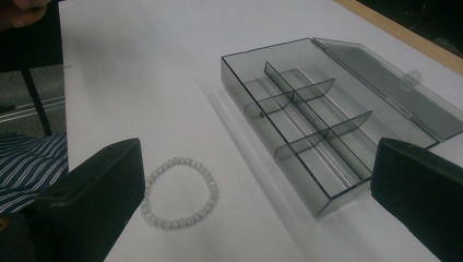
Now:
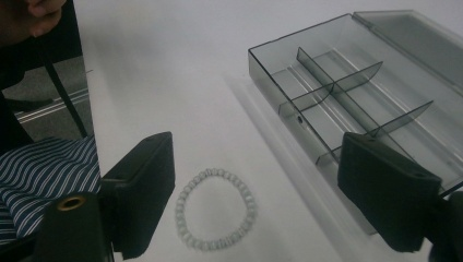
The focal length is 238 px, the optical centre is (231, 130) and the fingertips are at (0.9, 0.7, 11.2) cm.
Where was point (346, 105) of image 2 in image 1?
[305, 112]
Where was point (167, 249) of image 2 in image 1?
[129, 227]
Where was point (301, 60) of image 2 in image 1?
[269, 73]
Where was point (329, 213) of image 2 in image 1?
[284, 200]
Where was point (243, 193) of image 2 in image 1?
[207, 180]
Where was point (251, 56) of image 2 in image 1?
[224, 63]
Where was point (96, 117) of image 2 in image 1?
[70, 110]
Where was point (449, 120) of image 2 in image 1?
[384, 127]
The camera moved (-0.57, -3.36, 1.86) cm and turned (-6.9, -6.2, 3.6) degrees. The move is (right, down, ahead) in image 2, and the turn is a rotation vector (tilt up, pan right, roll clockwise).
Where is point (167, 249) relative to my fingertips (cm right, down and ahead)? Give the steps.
Match in image 1: (129, 227)
Lens distortion: small
Without the rotation = (129, 227) rotated by (6.9, 6.2, -3.6) degrees = (167, 197)
Shift in y = 197 - 249 = -52 px
Pixels from centre = 197 - 130 = 67 px
Depth = (focal length · move down - pixels from centre · move ahead) / shift = (238 · (-3.36) - 67 · 1.86) / (-52) = (-799.68 - 124.62) / (-52) = -924.3 / (-52) = 17.8 cm
Right of the camera = (x - centre x) · depth / focal length = (167 - 231) · 17.8 / 238 = -4.8 cm
Down from the camera = (y - centre y) · depth / focal length = (249 - 130) · 17.8 / 238 = 8.9 cm
From the fingertips = (right, down, depth) - fingertips = (-4.8, 8.9, 17.8) - (0.9, 0.7, 11.2) = (-5.7, 8.2, 6.6) cm
Between the fingers? no
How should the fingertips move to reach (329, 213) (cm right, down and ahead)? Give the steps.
Match in image 1: (284, 200)
Lens distortion: small
Without the rotation = (284, 200) rotated by (6.9, 6.2, -3.6) degrees = (313, 167)
Shift in y = 167 - 213 = -46 px
Pixels from centre = 167 - 130 = 37 px
Depth = (focal length · move down - pixels from centre · move ahead) / shift = (238 · (-3.36) - 37 · 1.86) / (-46) = (-799.68 - 68.82) / (-46) = -868.5 / (-46) = 18.9 cm
Right of the camera = (x - centre x) · depth / focal length = (329 - 231) · 18.9 / 238 = 7.8 cm
Down from the camera = (y - centre y) · depth / focal length = (213 - 130) · 18.9 / 238 = 6.6 cm
From the fingertips = (right, down, depth) - fingertips = (7.8, 6.6, 18.9) - (0.9, 0.7, 11.2) = (6.9, 5.9, 7.7) cm
Between the fingers? no
